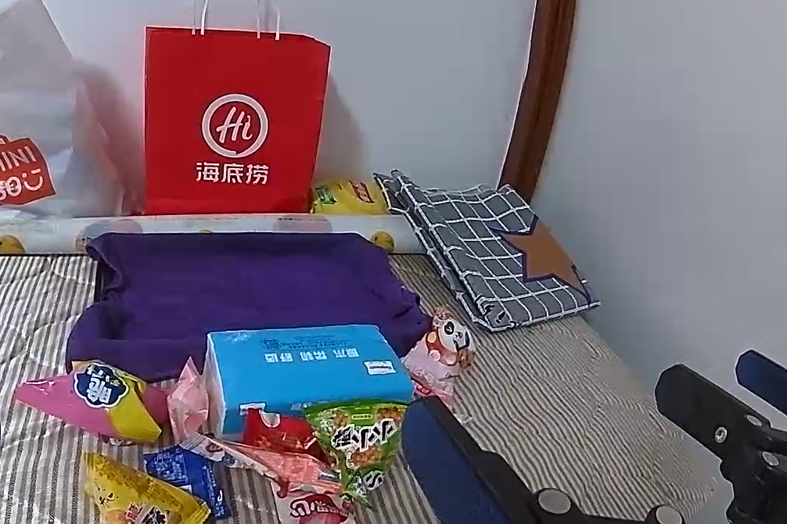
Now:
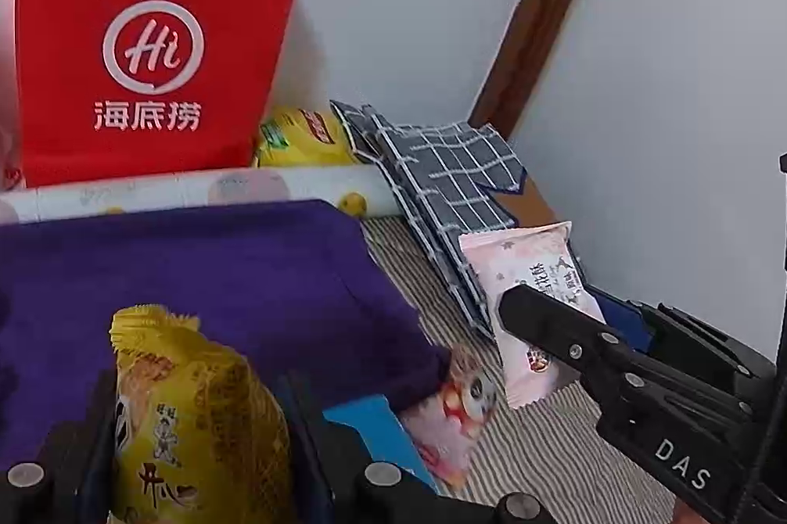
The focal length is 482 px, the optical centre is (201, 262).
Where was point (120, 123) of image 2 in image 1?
[214, 178]
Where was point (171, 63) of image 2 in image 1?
[247, 137]
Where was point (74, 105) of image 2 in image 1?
[183, 164]
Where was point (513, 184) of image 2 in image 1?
[524, 228]
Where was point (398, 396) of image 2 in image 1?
[396, 341]
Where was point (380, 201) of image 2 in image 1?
[405, 238]
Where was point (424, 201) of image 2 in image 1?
[436, 236]
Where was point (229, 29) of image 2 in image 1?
[284, 114]
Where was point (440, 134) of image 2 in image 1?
[462, 194]
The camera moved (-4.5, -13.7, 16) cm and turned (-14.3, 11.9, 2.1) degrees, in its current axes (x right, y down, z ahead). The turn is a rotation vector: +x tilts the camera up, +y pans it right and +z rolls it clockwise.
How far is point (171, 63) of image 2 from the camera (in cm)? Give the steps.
Same point in image 1: (247, 137)
Lens distortion: too large to triangulate
Estimated depth ~ 38.2 cm
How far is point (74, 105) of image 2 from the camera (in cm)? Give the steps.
Same point in image 1: (183, 164)
Lens distortion: too large to triangulate
Estimated depth ~ 38.8 cm
